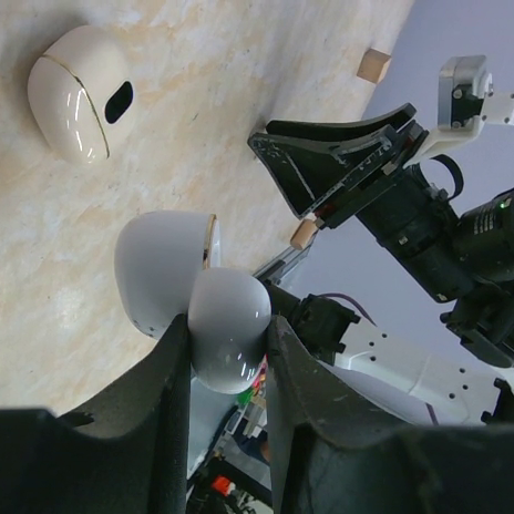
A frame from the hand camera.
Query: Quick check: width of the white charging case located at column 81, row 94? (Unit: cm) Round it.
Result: 4 centimetres
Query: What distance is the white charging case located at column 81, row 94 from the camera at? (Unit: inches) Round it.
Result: 7 inches
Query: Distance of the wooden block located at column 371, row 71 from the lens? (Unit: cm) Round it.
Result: 63 centimetres
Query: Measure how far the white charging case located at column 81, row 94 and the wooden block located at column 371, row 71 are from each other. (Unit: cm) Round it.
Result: 55 centimetres
